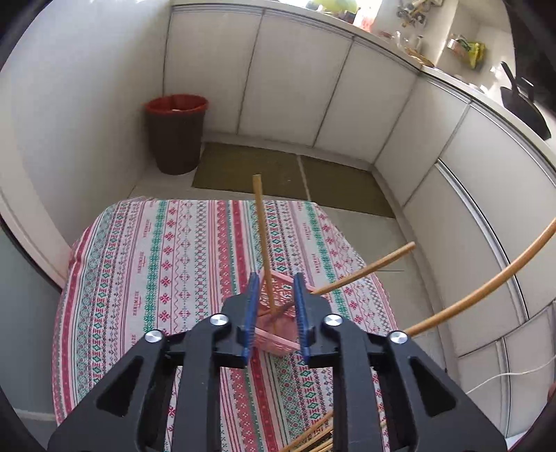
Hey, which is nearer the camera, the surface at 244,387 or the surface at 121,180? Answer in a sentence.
Between the surface at 121,180 and the surface at 244,387, the nearer to the camera turns out to be the surface at 244,387.
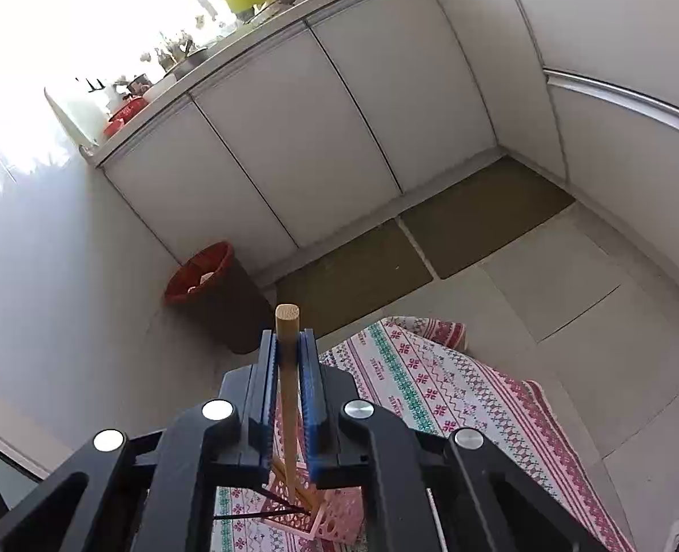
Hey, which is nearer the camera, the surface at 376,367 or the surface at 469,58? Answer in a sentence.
Between the surface at 469,58 and the surface at 376,367, the nearer to the camera turns out to be the surface at 376,367.
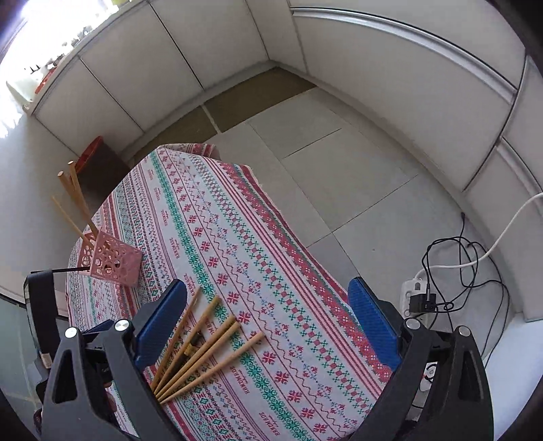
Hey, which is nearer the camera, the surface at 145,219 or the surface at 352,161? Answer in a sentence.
Between the surface at 352,161 and the surface at 145,219, the nearer to the camera turns out to be the surface at 145,219.
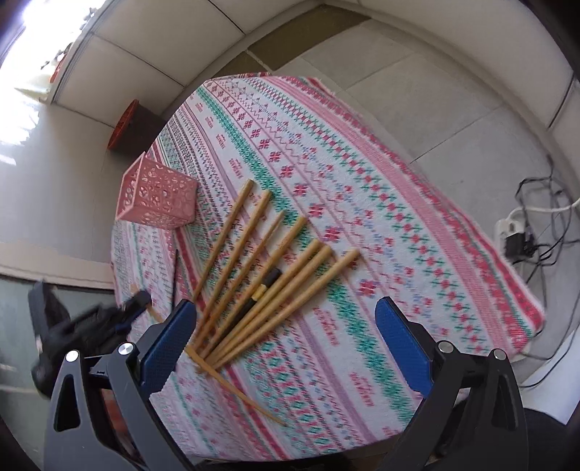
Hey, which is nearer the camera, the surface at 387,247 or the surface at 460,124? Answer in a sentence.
Between the surface at 460,124 and the surface at 387,247, the nearer to the camera turns out to be the surface at 387,247.
